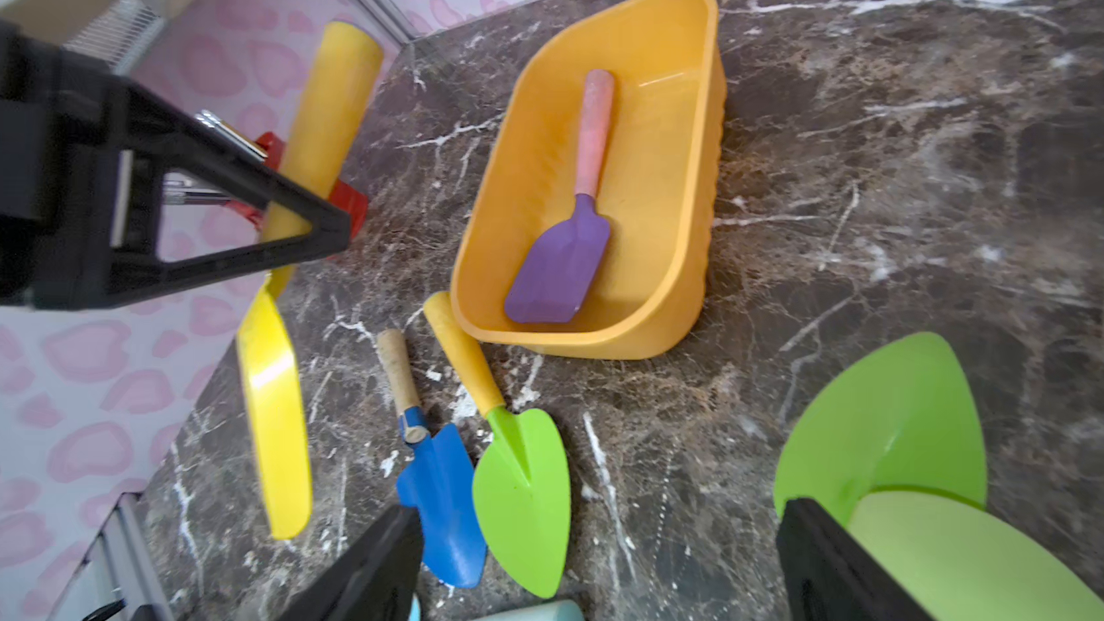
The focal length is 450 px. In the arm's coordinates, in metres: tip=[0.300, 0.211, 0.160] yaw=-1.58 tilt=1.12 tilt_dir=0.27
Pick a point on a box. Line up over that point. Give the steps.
Box: at (656, 106)
Going straight down, the gripper lands at: (756, 565)
Offset right in the image ≈ -0.016 m
Offset up in the image ≈ 0.289 m
Image right, in the arm's axes = (cos(yaw), sin(yaw)) = (cos(-1.58), sin(-1.58)) = (-0.009, -1.000)
Image up, in the arm's axes = (-sin(yaw), cos(yaw)) = (1.000, -0.009)
Move = offset right × image right + offset up × image up = -0.016 × (-0.009, -1.000) + 0.289 × (1.000, -0.009) = (0.289, 0.013) m
Target = tip + move = (0.300, 0.211) + (0.289, 0.013) = (0.589, 0.224) m
Distance to move = √(0.289² + 0.013²) = 0.289 m
Lined up before the move (within 0.02 m)? 0.289 ≥ 0.02, so no
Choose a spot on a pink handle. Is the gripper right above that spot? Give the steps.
Pink handle: at (595, 133)
Going straight down, the gripper lands at: (756, 565)
Offset right in the image ≈ -0.061 m
Offset up in the image ≈ 0.267 m
Image right, in the arm's axes = (cos(yaw), sin(yaw)) = (cos(-1.58), sin(-1.58)) = (-0.009, -1.000)
Image up, in the arm's axes = (-sin(yaw), cos(yaw)) = (1.000, -0.009)
Move = offset right × image right + offset up × image up = -0.061 × (-0.009, -1.000) + 0.267 × (1.000, -0.009) = (0.268, 0.059) m
Target = tip + move = (0.300, 0.211) + (0.268, 0.059) = (0.568, 0.270) m
Distance to move = √(0.268² + 0.059²) = 0.274 m
Lined up (within 0.02 m)? 0.274 ≥ 0.02, so no
